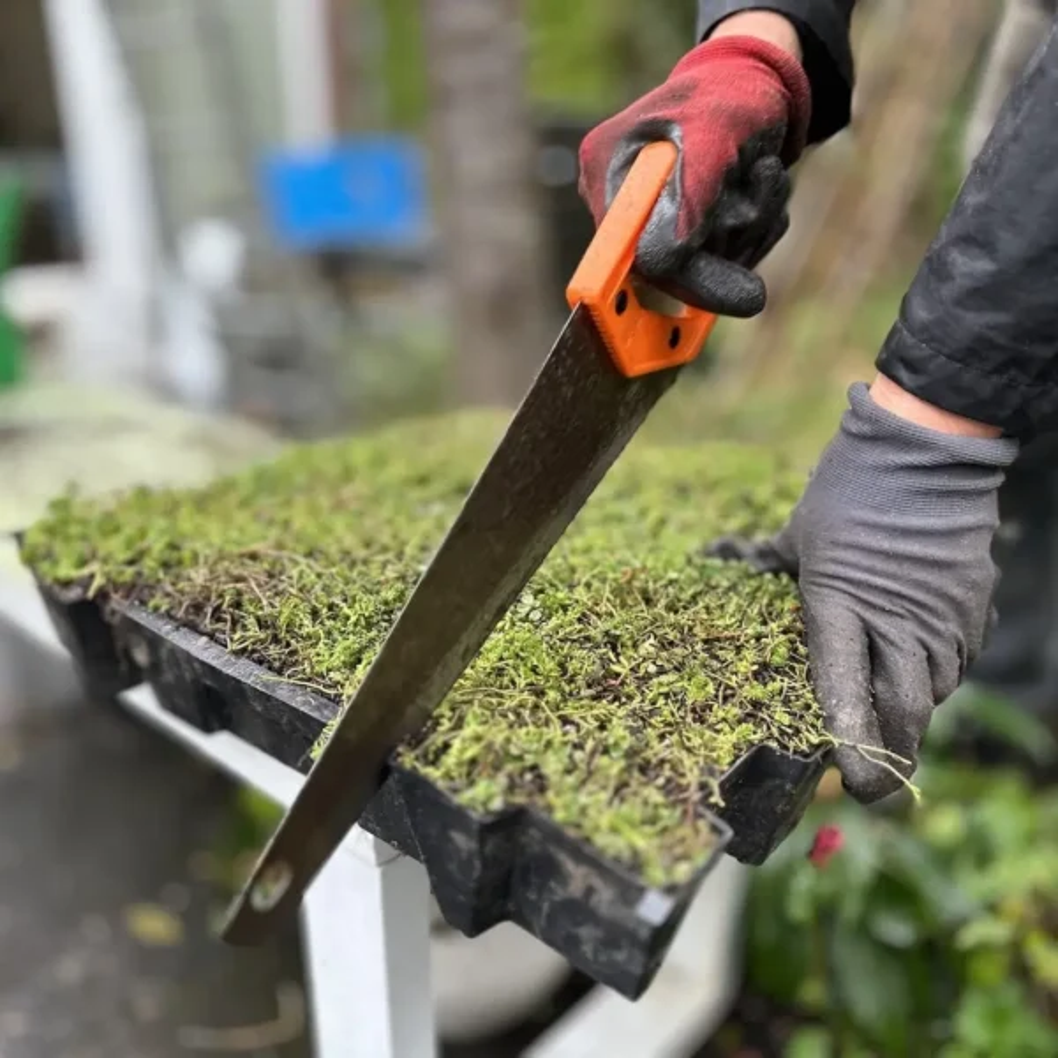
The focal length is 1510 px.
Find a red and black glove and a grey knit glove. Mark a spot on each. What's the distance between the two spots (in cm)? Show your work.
Red and black glove: pixel (715, 168), depth ≈ 73.2 cm
Grey knit glove: pixel (889, 579), depth ≈ 76.7 cm
Difference in the image plane ≈ 22.1 cm
Depth difference = 76.7 − 73.2 = 3.5 cm
Distance = √(difference in the image plane² + depth difference²) = √(22.1² + 3.5²) = 22.4 cm
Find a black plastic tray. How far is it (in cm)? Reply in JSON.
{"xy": [432, 819], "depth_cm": 67.7}
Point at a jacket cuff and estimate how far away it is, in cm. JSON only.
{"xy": [965, 387], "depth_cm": 74.6}
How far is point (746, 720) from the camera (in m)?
0.724
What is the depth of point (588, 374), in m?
0.724
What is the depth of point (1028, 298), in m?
0.725
